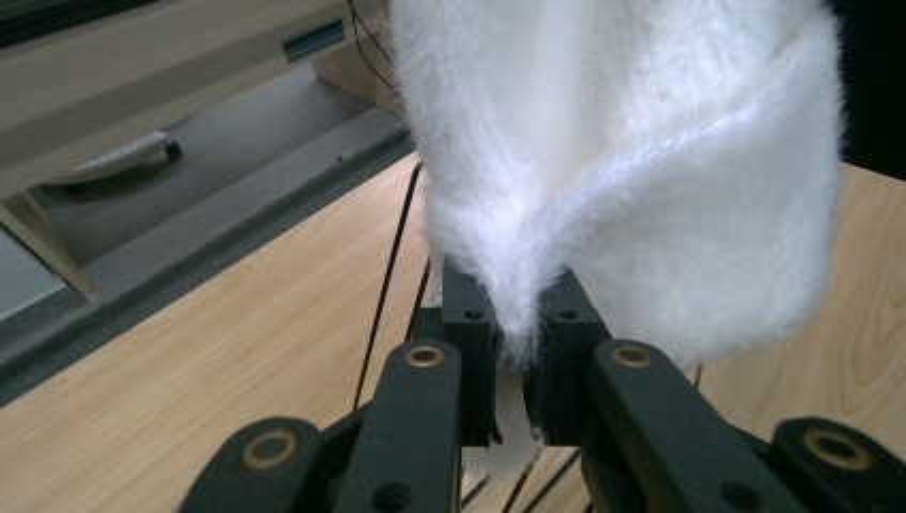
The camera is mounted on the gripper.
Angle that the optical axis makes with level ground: 46°
